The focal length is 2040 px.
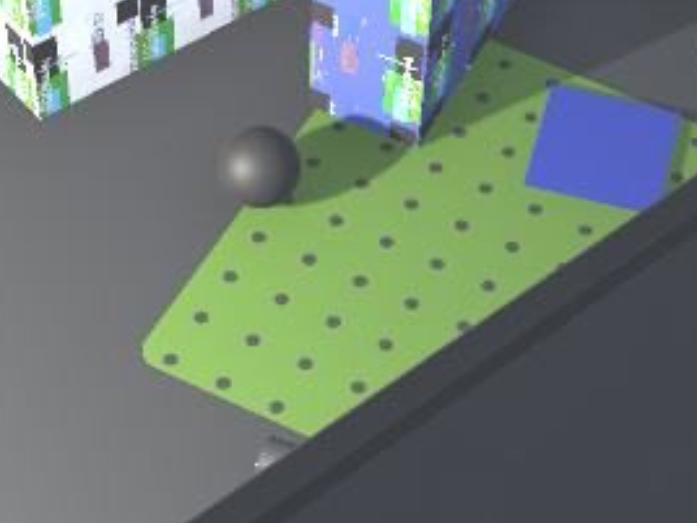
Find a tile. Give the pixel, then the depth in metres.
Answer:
(602, 149), 1.015 metres

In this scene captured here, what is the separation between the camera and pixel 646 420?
51.3 centimetres

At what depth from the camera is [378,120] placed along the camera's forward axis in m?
1.01

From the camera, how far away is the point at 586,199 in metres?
1.00

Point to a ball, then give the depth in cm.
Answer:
[258,167], 95.8 cm

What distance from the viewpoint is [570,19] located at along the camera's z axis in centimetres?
107.8

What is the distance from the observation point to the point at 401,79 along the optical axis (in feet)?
3.22

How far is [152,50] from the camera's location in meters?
1.04
